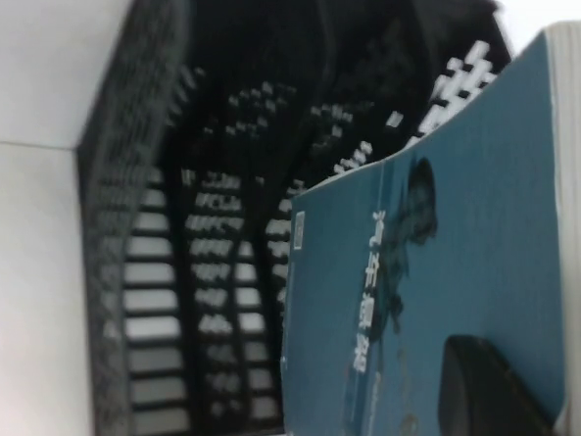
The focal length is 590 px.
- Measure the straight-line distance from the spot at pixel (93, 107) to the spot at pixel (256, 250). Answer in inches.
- Approx. 7.6 in.
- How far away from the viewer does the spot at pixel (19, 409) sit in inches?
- Approx. 18.0 in.
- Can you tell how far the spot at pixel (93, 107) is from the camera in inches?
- Approx. 19.5 in.
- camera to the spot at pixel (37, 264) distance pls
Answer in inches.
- Approx. 20.3 in.
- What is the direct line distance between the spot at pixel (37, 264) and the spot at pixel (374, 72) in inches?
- Approx. 13.0 in.
